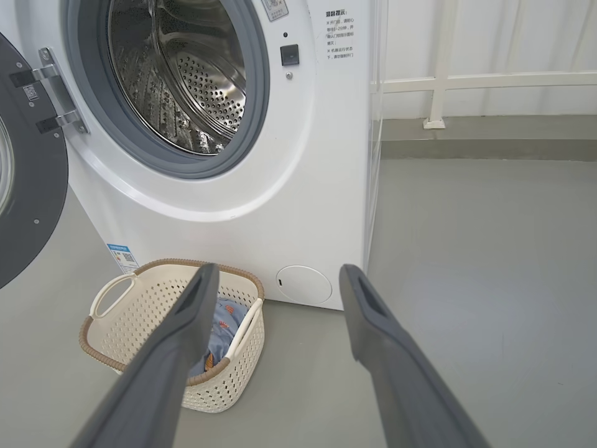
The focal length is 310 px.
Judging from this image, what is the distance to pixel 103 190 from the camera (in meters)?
0.563

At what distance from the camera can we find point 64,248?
0.919 m

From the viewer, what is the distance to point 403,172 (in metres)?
1.048

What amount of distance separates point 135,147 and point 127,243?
24.9cm

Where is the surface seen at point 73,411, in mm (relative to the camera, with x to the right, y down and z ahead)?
(-391, 328, 488)

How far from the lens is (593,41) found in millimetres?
909

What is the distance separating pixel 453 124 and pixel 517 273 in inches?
26.04

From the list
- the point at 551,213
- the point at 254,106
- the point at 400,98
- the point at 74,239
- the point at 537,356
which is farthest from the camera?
the point at 400,98

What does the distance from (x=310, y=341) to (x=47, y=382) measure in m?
0.513

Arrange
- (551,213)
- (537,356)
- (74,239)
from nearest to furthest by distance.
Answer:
(537,356) < (551,213) < (74,239)

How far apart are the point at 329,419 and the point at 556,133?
108.0cm

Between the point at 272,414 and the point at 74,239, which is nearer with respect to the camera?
the point at 272,414

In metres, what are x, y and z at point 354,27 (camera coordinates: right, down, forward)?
(0.057, -0.199, 0.316)

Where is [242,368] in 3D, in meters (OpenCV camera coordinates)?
(-0.082, 0.209, 0.439)

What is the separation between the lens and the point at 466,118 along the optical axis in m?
1.162

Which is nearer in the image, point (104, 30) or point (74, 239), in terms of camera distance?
point (104, 30)

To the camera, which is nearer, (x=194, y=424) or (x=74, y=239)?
(x=194, y=424)

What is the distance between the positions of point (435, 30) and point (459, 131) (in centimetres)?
32.6

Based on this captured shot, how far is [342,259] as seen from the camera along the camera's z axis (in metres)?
0.502

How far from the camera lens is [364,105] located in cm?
35.8

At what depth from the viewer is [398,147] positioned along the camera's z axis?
3.510ft

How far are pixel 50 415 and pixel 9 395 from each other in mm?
124

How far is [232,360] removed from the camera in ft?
1.305
